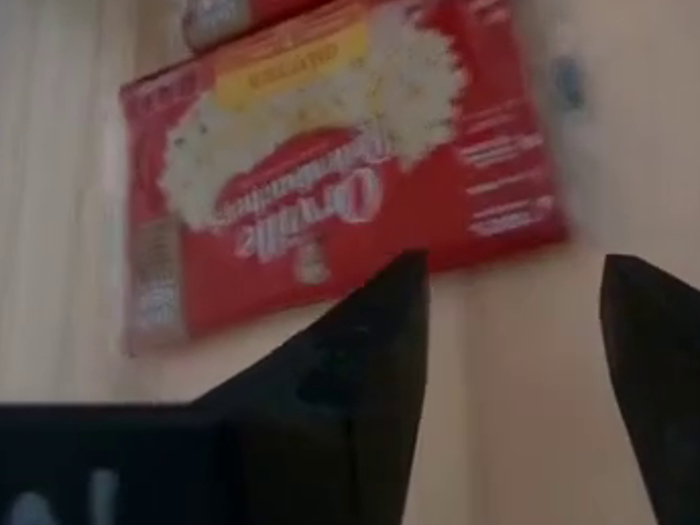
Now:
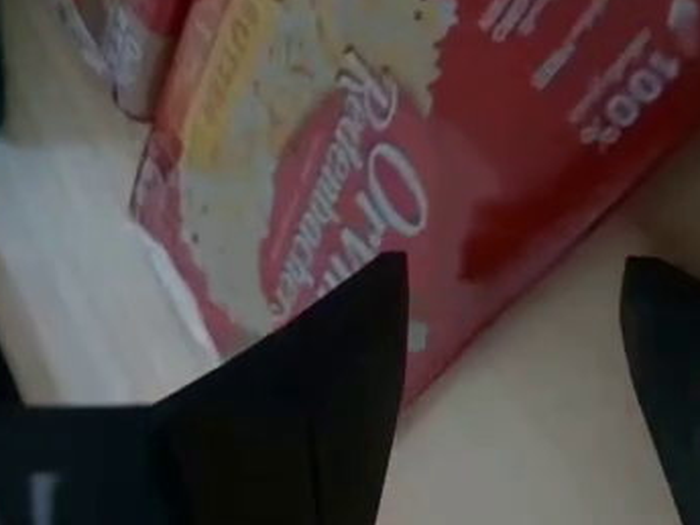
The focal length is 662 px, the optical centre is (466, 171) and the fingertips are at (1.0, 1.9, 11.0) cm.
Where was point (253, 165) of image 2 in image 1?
[265, 129]
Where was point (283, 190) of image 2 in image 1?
[280, 155]
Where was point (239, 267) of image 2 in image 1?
[206, 177]
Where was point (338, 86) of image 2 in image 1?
[357, 127]
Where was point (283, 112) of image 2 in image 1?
[310, 117]
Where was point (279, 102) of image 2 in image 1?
[311, 110]
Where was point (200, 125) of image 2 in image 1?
[241, 83]
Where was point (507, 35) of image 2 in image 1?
[470, 163]
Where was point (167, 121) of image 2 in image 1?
[214, 63]
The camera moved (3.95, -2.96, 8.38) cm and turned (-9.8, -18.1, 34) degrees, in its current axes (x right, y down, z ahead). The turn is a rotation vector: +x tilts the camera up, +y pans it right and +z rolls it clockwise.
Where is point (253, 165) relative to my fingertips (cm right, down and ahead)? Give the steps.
Match in image 1: (265, 129)
Lens distortion: small
With the camera's turn undone = (265, 129) rotated by (9.8, 18.1, -34) degrees = (446, 81)
Shift in x = 446 - 253 = 193 px
Pixels from centre = 446 - 466 = -20 px
Depth = (focal length * move right - pixels from centre * move ahead) / shift = (662 * 3.95 - (-20) * 8.38) / 193 = (2614.9 - (-167.6)) / 193 = 2782.5 / 193 = 14.4 cm
Right of the camera = (x - centre x) * depth / focal length = (253 - 466) * 14.4 / 662 = -4.6 cm
Down from the camera = (y - centre y) * depth / focal length = (165 - 171) * 14.4 / 662 = -0.1 cm
Offset = (right, down, depth) - fingertips = (-4.6, -0.1, 14.4) - (1.0, 1.9, 11.0) = (-5.6, -2.0, 3.4) cm
Between the fingers? no
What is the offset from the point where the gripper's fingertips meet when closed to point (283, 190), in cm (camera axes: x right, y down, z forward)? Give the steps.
Match in image 1: (280, 155)
Lens distortion: small
With the camera's turn undone = (280, 155) rotated by (9.8, 18.1, -34) degrees = (472, 93)
Shift in x = 472 - 283 = 189 px
Pixels from centre = 472 - 466 = 6 px
Depth = (focal length * move right - pixels from centre * move ahead) / shift = (662 * 3.95 - 6 * 8.38) / 189 = (2614.9 - 50.28) / 189 = 2564.62 / 189 = 13.6 cm
Right of the camera = (x - centre x) * depth / focal length = (283 - 466) * 13.6 / 662 = -3.8 cm
Down from the camera = (y - centre y) * depth / focal length = (190 - 171) * 13.6 / 662 = 0.4 cm
Offset = (right, down, depth) - fingertips = (-3.8, 0.4, 13.6) - (1.0, 1.9, 11.0) = (-4.8, -1.5, 2.6) cm
Between the fingers? no
